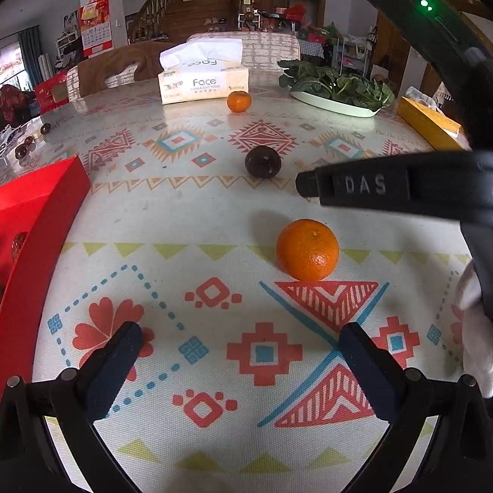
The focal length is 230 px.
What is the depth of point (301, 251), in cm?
11.3
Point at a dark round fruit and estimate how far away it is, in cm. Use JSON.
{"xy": [263, 162], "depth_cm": 16.8}
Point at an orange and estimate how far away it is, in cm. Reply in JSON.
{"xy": [308, 249], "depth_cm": 11.2}
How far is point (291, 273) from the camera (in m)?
0.122
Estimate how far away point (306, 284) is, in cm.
13.0
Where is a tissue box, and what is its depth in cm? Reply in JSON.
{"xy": [203, 82], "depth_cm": 27.6}
